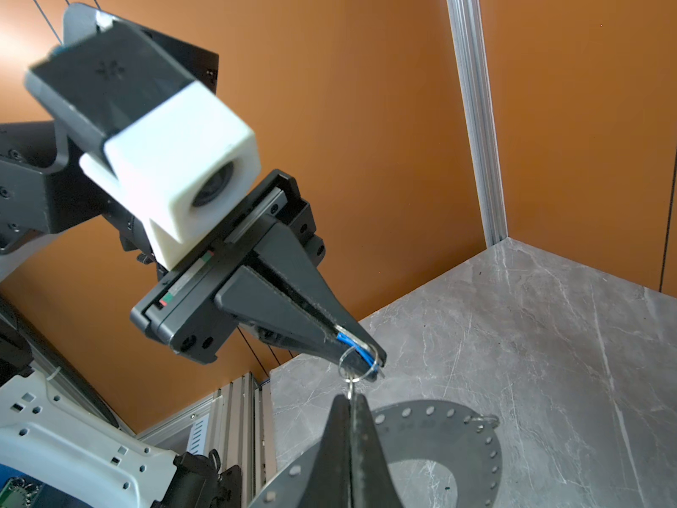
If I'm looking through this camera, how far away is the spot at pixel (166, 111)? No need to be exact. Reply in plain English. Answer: Approximately 7 cm.
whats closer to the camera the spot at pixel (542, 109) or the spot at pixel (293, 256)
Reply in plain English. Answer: The spot at pixel (293, 256).
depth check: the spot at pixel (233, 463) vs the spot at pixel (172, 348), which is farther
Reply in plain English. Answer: The spot at pixel (233, 463) is the farther one.
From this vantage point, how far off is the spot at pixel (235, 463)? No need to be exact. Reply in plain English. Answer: The spot at pixel (235, 463) sits about 52 cm away.
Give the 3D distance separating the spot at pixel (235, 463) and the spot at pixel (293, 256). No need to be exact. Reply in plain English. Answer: The distance is about 54 cm.
